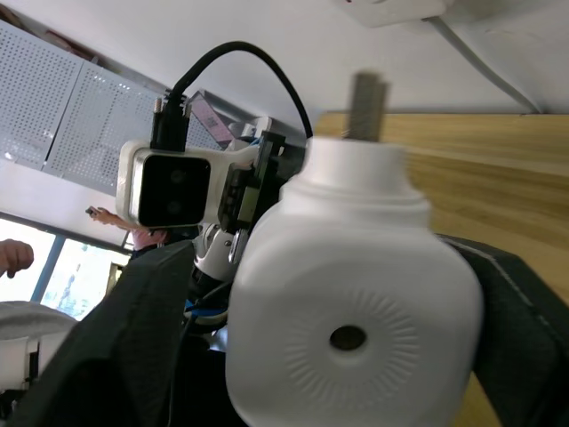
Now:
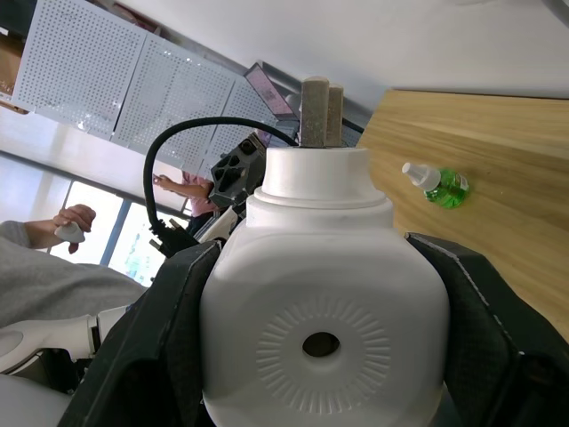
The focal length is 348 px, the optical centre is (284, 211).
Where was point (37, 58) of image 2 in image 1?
out of view
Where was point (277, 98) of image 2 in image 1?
[220, 126]
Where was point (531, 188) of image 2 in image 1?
[447, 191]
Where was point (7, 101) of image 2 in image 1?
out of view
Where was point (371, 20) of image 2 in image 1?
[302, 47]
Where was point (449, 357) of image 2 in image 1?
on the gripper
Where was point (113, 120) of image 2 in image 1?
[45, 149]
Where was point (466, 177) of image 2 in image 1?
hidden
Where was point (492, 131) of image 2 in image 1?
[413, 145]
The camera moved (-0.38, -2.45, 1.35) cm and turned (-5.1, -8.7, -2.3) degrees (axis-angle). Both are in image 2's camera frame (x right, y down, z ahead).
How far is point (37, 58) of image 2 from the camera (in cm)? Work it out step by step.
Same point in image 1: out of view, so can't triangulate
Depth by eye ≈ 132.0 cm
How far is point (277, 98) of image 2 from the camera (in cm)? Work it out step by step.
Same point in image 1: (220, 126)
Lens distortion: small
With the camera's turn undone = (220, 126) rotated by (5.1, 8.7, 2.3) degrees = (277, 92)
Shift in y = 92 - 98 = -6 px, too small to triangulate
Depth by eye ≈ 120.7 cm
